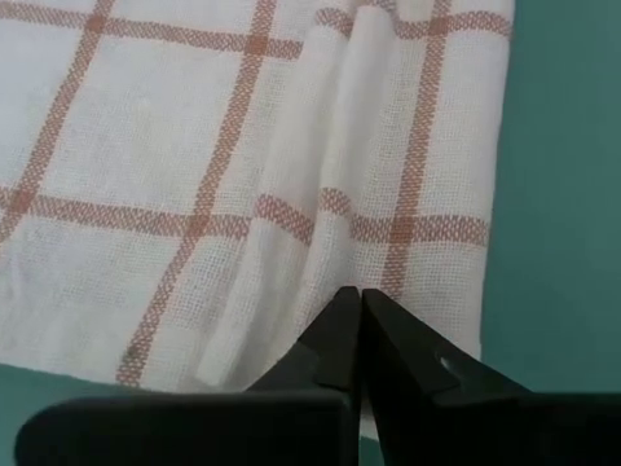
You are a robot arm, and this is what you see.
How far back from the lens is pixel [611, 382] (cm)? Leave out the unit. 10.9
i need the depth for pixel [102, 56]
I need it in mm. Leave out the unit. 137
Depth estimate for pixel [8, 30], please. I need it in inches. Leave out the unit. 5.5
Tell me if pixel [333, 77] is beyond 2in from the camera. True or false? true
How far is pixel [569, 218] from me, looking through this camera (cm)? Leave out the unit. 12.1
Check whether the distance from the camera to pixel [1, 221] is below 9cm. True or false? false
